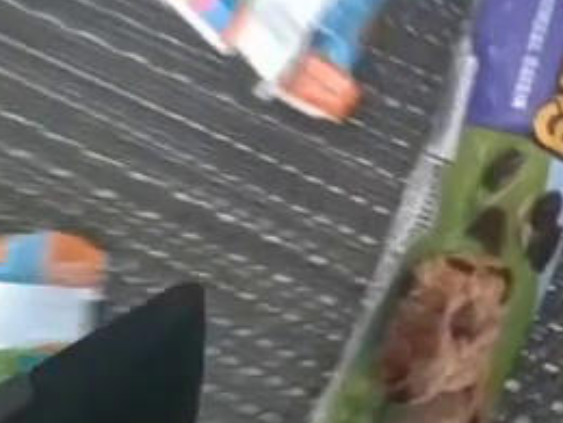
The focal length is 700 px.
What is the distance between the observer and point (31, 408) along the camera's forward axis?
70 mm

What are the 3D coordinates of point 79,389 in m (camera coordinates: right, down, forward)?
(-0.020, 0.018, 0.073)

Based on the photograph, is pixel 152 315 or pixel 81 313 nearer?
pixel 152 315

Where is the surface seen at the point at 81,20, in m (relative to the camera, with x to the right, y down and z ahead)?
(-0.042, -0.040, 0.152)

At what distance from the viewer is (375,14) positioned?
0.463ft

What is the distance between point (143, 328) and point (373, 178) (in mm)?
67

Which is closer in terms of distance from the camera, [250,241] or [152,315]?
[152,315]

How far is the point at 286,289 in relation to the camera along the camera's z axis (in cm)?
14.7

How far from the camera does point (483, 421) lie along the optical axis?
13.9 centimetres

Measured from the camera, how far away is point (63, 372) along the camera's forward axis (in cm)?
7.8

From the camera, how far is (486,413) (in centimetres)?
13.9

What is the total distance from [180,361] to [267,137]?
2.56 inches

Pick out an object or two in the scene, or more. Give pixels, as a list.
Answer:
- purple granola bar (501, 189)

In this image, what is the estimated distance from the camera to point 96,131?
0.152 m

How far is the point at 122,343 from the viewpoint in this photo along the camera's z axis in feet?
0.280

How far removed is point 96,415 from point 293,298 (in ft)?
0.262
